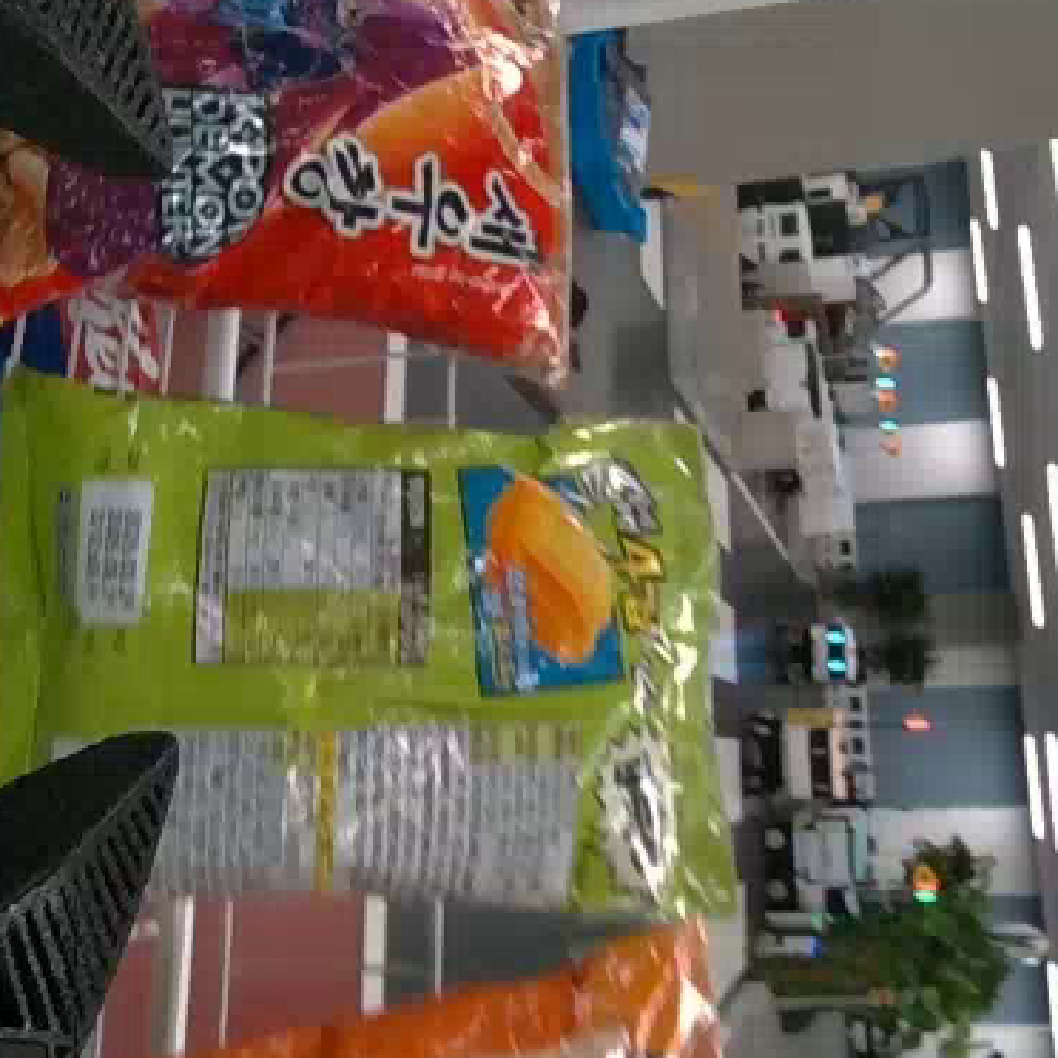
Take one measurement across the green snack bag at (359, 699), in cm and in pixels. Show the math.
True size ~ 13.1 cm
Edges: (344, 889), (381, 427)
Size in pixels = sqrt((381 - 344)**2 + (889 - 427)**2) = 463 px
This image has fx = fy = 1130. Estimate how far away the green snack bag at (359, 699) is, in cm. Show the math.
Depth = focal length * true size / size in pixels = 1130 * 13.1 / 463 = 32.0 cm
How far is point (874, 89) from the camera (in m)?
2.156
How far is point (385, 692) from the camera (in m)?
0.316
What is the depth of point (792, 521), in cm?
788.7
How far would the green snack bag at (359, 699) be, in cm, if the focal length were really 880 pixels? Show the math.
Depth = focal length * true size / size in pixels = 880 * 13.1 / 463 = 24.9 cm
